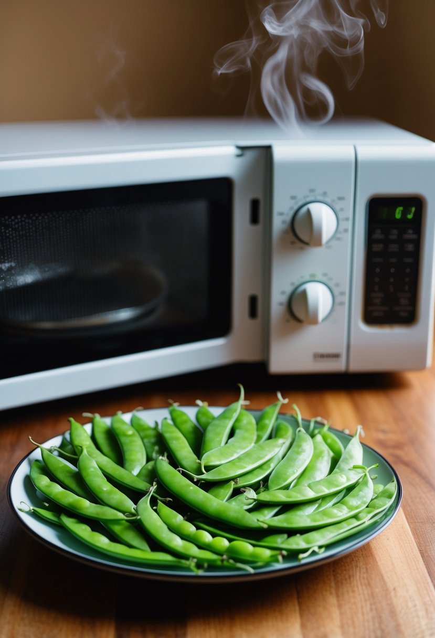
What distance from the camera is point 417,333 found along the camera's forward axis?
1.02 m

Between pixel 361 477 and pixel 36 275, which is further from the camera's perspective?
pixel 36 275

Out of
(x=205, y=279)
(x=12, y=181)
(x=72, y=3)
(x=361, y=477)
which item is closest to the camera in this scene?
(x=361, y=477)

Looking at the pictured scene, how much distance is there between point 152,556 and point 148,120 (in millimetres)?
958

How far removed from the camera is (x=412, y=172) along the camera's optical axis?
0.96 m

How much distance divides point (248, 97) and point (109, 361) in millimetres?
738

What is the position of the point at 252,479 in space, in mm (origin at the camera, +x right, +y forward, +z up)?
(36, 703, -165)

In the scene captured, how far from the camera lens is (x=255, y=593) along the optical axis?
0.65 meters

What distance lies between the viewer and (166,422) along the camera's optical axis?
809 millimetres

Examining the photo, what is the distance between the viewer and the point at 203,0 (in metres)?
1.36

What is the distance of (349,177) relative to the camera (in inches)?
37.6

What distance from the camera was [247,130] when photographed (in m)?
1.11

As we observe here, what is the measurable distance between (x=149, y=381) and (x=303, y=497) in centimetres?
49

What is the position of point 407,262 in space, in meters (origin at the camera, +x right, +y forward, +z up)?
(0.28, 0.99, 0.08)

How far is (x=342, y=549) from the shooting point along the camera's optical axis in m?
0.61

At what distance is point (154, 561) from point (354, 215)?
1.90ft

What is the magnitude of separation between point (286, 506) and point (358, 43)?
1065 mm

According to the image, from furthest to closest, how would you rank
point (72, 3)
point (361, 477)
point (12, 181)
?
point (72, 3) → point (12, 181) → point (361, 477)

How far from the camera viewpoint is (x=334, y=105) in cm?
144

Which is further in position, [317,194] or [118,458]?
[317,194]

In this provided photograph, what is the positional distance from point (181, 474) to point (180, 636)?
16 centimetres

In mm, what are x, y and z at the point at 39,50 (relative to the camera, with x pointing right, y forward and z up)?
(-347, 1330, 525)

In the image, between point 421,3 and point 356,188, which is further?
point 421,3
